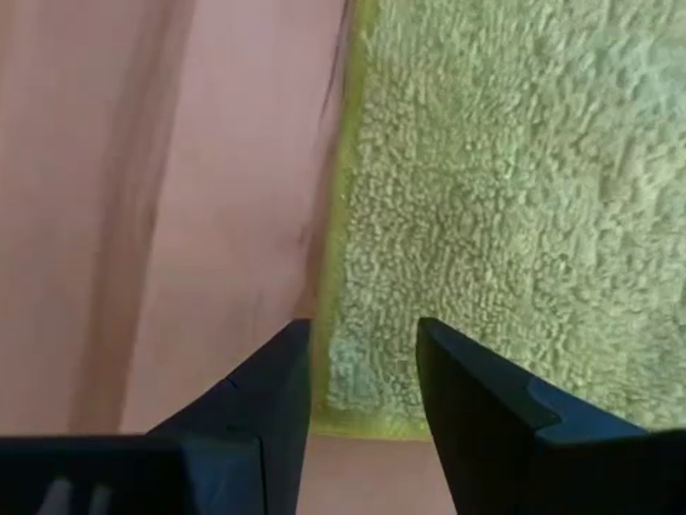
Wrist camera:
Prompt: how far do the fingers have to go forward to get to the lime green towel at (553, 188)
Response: Still 2.4 cm.

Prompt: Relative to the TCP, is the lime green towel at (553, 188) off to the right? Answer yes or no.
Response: Yes.

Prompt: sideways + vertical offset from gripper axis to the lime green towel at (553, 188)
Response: You'd move 5.0 cm right and 3.1 cm up.

